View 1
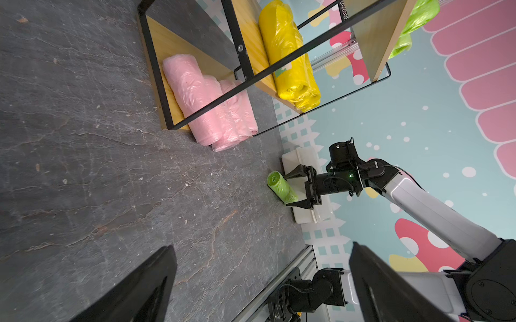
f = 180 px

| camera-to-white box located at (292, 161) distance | 0.68 m |
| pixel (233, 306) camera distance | 0.31 m |
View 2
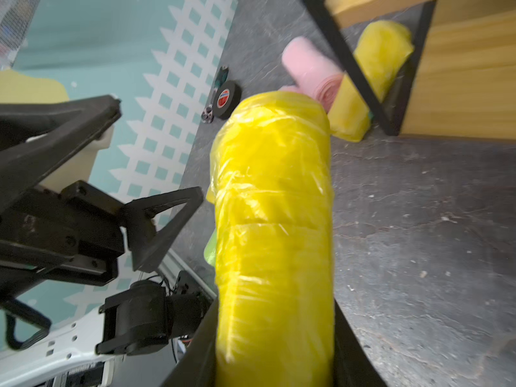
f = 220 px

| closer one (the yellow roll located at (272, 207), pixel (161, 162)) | The yellow roll located at (272, 207) |
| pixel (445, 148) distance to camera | 0.21 m |
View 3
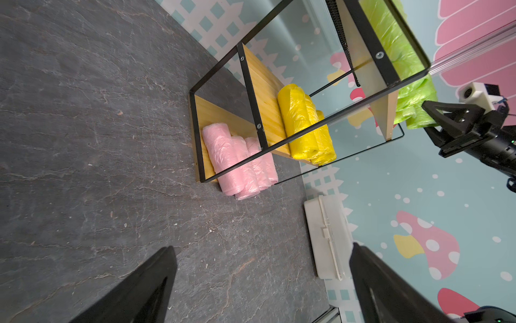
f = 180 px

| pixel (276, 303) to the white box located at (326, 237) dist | 0.27 m |
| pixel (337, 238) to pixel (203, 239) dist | 0.45 m |
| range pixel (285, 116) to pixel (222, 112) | 0.21 m |
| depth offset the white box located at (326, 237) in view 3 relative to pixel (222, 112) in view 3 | 0.12 m |
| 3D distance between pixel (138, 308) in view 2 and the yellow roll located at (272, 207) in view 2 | 0.33 m |
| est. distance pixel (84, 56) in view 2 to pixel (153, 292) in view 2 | 0.48 m |
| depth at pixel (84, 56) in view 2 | 0.48 m |
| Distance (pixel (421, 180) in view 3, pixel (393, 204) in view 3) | 0.12 m |
